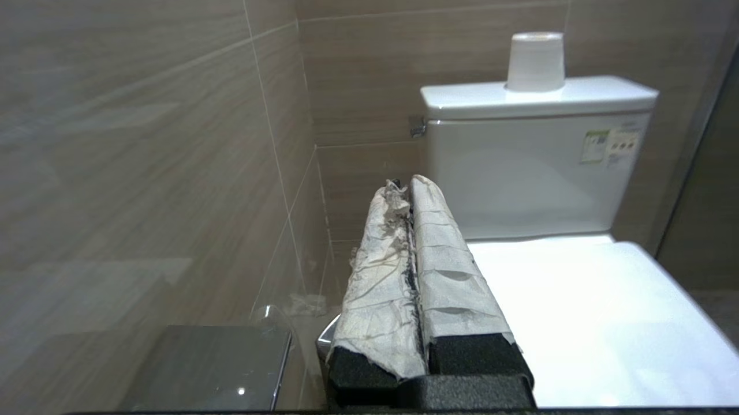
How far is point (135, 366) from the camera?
0.282 meters

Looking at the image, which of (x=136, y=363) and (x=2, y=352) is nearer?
(x=2, y=352)

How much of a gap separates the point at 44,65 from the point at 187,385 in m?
0.228

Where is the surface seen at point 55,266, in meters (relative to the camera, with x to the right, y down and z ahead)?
(-0.193, 0.035, 0.226)

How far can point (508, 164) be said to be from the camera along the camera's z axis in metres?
0.755

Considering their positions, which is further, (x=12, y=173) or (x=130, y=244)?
(x=130, y=244)

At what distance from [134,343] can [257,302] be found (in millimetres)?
263

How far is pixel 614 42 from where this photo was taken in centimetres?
91.3

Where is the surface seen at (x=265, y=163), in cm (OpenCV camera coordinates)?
(-18.1, -8.0, 64.1)

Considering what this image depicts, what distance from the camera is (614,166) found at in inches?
29.12

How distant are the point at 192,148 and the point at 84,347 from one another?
0.223 m

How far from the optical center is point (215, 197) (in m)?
0.443

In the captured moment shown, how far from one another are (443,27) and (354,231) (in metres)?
0.667

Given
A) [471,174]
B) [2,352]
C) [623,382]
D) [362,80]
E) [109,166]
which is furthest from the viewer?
[362,80]

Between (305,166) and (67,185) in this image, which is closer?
(67,185)

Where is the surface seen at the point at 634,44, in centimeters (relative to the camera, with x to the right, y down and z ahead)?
(62.8, -39.6, 90.0)

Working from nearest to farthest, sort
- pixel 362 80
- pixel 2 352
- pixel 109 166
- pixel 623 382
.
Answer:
pixel 2 352 < pixel 109 166 < pixel 623 382 < pixel 362 80

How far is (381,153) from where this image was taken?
114.7 centimetres

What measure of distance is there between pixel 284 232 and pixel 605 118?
25.16 inches

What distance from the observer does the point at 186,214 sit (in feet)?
1.244

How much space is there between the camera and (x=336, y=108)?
110.1 centimetres

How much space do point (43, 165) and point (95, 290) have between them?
3.47 inches

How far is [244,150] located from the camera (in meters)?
0.550
